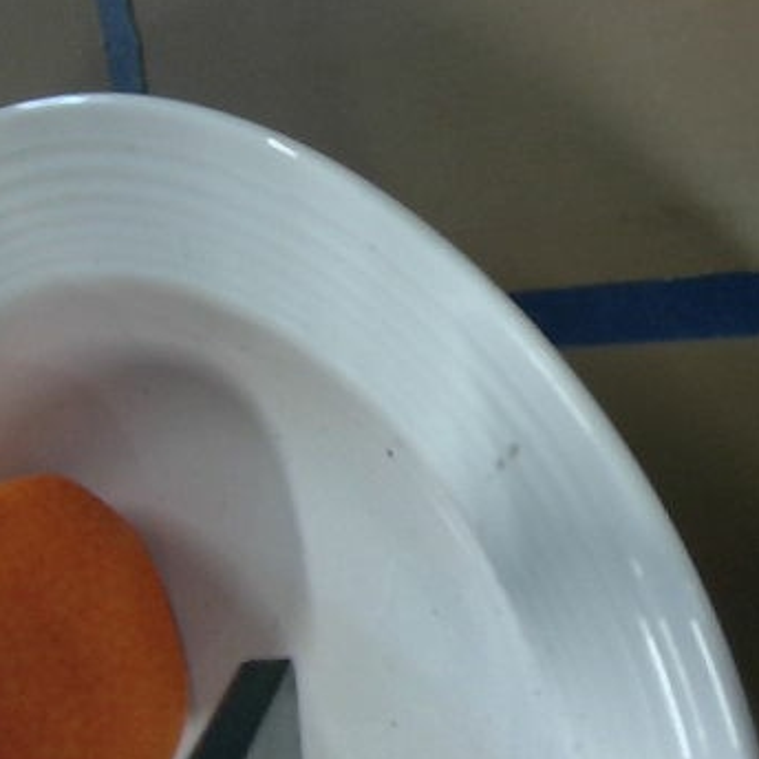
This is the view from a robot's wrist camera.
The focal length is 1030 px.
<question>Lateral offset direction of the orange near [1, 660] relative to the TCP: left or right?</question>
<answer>Left</answer>
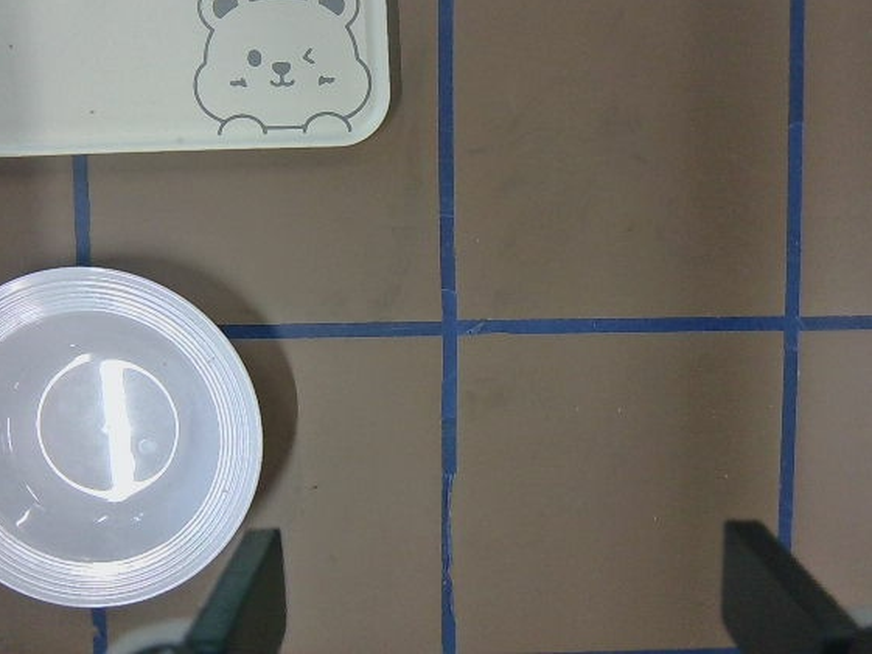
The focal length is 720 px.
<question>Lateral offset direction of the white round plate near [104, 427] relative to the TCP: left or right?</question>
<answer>Left</answer>
